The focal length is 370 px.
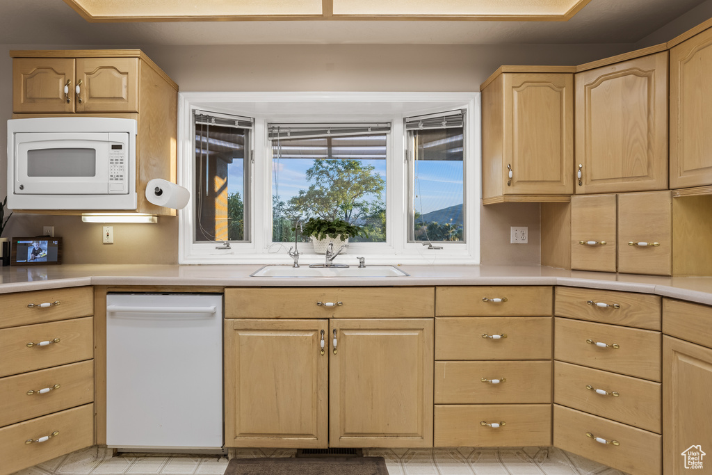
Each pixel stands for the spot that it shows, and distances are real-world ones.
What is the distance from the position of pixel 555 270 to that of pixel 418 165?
1.07 metres

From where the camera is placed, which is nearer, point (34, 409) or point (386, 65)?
point (34, 409)

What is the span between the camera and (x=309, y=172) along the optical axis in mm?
2559

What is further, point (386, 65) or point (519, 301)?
point (386, 65)

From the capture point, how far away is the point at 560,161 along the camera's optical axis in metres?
2.02

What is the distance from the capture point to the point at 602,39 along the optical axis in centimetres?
230

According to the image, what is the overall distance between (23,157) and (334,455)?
221 cm

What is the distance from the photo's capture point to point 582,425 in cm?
166

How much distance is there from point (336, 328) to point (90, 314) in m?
1.15

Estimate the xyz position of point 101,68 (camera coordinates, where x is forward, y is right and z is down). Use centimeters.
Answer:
(196, -135, -90)

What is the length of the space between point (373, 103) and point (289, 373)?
1.67m

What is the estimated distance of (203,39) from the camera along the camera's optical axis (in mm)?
2281

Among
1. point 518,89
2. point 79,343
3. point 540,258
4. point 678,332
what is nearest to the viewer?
point 678,332

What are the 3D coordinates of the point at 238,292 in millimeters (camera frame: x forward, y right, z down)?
(1708, -540, 253)

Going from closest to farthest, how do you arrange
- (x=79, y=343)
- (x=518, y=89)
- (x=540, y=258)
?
(x=79, y=343) → (x=518, y=89) → (x=540, y=258)

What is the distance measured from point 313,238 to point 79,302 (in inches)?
50.4

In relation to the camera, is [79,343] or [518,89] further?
[518,89]

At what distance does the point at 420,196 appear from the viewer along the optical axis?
2543mm

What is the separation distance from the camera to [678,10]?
1.99m

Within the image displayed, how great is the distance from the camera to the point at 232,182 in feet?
8.25

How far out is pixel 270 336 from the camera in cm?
170

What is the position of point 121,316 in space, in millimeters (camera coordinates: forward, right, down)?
(1719, -1089, 368)

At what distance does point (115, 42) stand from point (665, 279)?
3319mm
